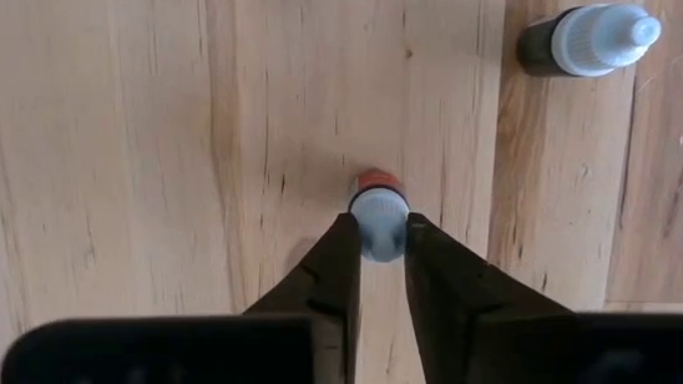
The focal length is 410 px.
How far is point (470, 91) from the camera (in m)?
0.14
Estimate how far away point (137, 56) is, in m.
0.14
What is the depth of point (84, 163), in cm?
14.5
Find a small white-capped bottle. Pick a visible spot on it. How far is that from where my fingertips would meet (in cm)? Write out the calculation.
Where the fingertips would meet: pixel (385, 229), depth ≈ 10.9 cm
Small white-capped bottle: pixel (595, 40), depth ≈ 9.4 cm
Ahead = object depth - fingertip depth = 9.4 - 10.9 = -1.5 cm
Right of the fingertips ≈ 4.8 cm
Down from the fingertips ≈ -4.7 cm
Total distance = sqrt(ahead^2 + right^2 + down^2) = sqrt((-1.5)^2 + 4.8^2 + (-4.7)^2) = 6.9 cm
